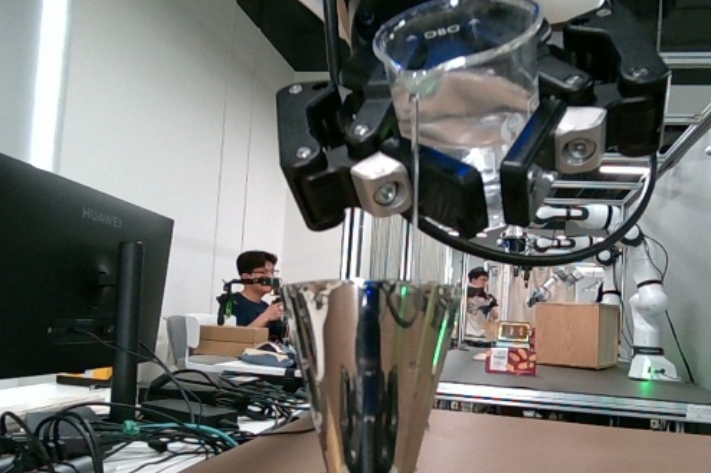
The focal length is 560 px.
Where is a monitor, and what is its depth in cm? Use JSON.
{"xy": [55, 262], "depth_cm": 89.0}
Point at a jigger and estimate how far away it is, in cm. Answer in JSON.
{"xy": [372, 340], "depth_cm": 10.9}
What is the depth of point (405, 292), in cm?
11.0
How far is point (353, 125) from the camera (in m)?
0.221
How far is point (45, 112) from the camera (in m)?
2.737
